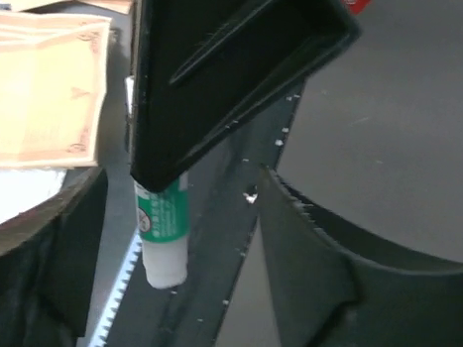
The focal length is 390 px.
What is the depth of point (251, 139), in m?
0.460
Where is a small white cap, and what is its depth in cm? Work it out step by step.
Position in the image: (164, 259)
Edges: (143, 262), (186, 262)
Span in the image = 186 - 143 = 43 px
Real span ≈ 1.6 cm
Distance = focal length · real span / span in the image = 390 · 1.6 / 43 = 14.5 cm
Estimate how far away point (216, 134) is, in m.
0.121
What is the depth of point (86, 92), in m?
0.493
